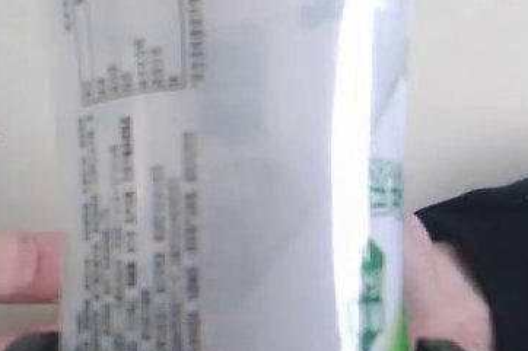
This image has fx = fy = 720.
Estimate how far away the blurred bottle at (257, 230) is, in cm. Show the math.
True size ≈ 4.6 cm
Endpoints: (65, 227), (368, 232)
Apparent size = √((368 - 65)² + (232 - 227)²) = 303 px
Depth = focal length × true size / apparent size = 720 × 4.6 / 303 = 10.9 cm
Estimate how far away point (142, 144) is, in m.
0.105
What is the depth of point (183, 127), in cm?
10.4
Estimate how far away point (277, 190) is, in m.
0.104
